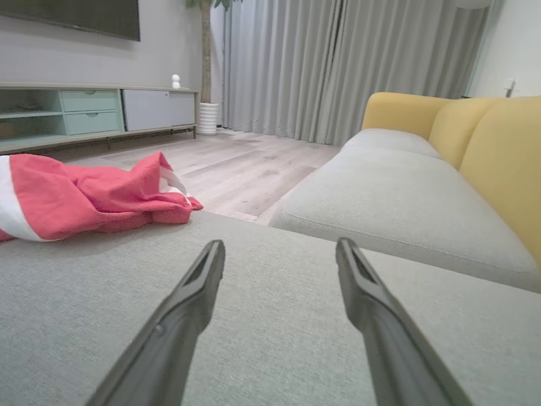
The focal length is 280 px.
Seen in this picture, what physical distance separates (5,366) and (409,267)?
43.5 centimetres

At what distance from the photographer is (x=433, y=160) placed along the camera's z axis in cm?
125.2

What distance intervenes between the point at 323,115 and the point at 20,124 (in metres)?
2.951

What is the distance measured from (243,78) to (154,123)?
1728 mm

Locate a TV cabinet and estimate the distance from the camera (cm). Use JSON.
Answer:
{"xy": [56, 113], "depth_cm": 180.5}

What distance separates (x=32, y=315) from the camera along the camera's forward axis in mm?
236

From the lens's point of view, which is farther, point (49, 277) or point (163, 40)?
point (163, 40)

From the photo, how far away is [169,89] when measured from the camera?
2.631 meters

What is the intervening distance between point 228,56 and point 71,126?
8.189ft

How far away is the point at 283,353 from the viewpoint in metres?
0.214

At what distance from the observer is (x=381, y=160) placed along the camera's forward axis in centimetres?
105.7

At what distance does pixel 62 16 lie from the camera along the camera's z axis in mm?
1930

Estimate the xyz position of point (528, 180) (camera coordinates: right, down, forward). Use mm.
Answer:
(672, -60, 695)

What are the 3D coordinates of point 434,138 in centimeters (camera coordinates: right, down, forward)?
(123.0, -48.3, 207.8)

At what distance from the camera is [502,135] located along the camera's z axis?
0.957m

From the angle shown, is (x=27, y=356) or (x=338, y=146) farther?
(x=338, y=146)

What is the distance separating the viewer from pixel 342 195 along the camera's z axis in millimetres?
675

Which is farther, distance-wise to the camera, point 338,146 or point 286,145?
point 338,146

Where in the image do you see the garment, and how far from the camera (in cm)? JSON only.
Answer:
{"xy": [56, 198], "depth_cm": 34.2}
